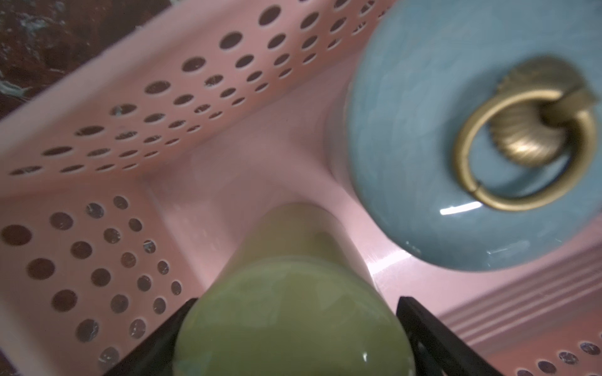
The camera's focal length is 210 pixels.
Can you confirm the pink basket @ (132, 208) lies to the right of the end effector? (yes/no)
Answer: no
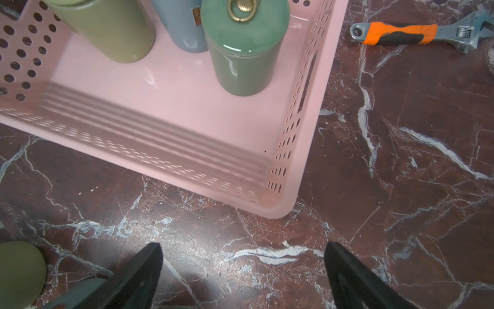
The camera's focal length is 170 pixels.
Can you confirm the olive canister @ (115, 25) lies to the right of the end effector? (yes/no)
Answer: no
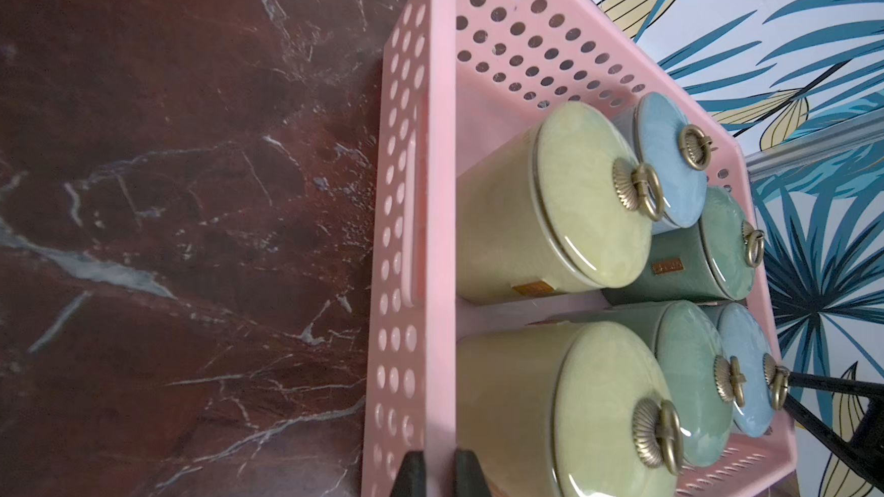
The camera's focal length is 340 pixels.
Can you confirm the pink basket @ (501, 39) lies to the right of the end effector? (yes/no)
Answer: yes
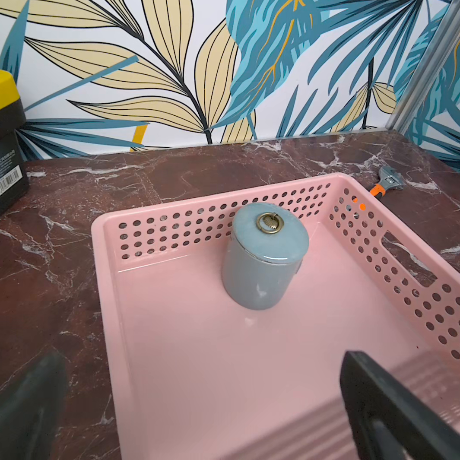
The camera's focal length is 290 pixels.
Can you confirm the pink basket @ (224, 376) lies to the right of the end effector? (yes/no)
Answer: yes
